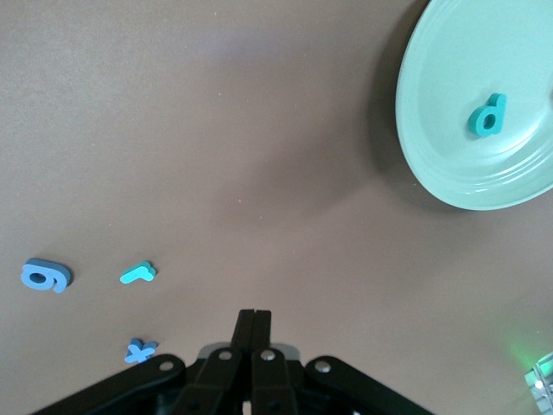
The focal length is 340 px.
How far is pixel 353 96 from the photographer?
25.0cm

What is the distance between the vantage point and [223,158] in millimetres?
256

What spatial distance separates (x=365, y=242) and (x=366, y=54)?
16.0 centimetres

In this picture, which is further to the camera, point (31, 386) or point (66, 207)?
point (31, 386)

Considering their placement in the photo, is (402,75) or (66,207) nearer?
(402,75)

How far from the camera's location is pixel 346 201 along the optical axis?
0.288 metres

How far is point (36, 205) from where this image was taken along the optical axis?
0.816 feet

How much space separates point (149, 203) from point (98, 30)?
0.121 meters

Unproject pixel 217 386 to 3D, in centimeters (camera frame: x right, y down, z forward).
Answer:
(-1.8, 5.1, 9.5)

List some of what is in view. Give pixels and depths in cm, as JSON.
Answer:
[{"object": "pale green plate", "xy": [448, 147], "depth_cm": 27.5}]

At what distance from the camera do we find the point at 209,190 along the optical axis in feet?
0.868

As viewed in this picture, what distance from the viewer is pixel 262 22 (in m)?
0.220

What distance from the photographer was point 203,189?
26.4 centimetres

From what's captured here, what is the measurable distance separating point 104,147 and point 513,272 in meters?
0.410

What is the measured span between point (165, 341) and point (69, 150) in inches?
7.65

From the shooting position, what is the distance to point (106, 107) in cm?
22.8

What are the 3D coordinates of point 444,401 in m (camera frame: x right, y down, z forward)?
(0.220, 0.255, 0.438)

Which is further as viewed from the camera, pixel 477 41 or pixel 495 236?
pixel 495 236
